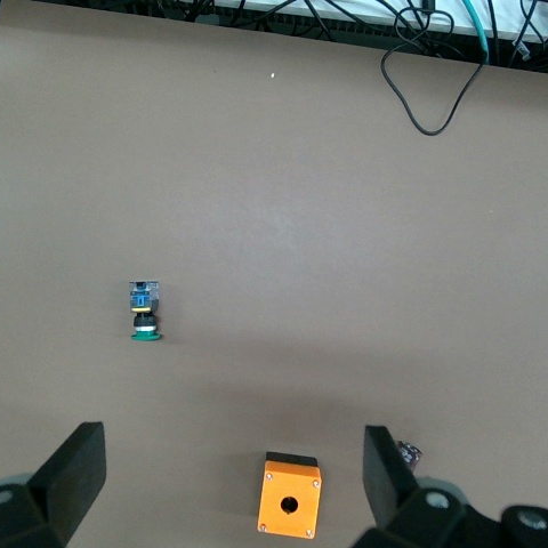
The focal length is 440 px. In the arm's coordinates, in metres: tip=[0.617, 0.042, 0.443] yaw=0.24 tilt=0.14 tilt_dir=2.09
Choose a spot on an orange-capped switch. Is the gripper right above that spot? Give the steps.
Orange-capped switch: at (291, 480)
Going straight down, the gripper lands at: (270, 326)
Error right in the image ≈ 0.025 m
Error up in the image ≈ -0.189 m
Image right, in the arm's axes = (cos(yaw), sin(yaw)) = (cos(0.24), sin(0.24)) = (0.971, 0.238)
Image up, in the arm's axes = (-sin(yaw), cos(yaw)) = (-0.238, 0.971)
Move = error right · image right + error up · image up = 0.025 · (0.971, 0.238) + (-0.189) · (-0.238, 0.971) = (0.069, -0.178) m
Goal = tip + move = (0.617, 0.042) + (0.069, -0.178) = (0.686, -0.136) m
Length of the move = √(0.069² + (-0.178)²) = 0.191 m
Lined up (within 0.02 m)? 0.191 ≥ 0.02, so no
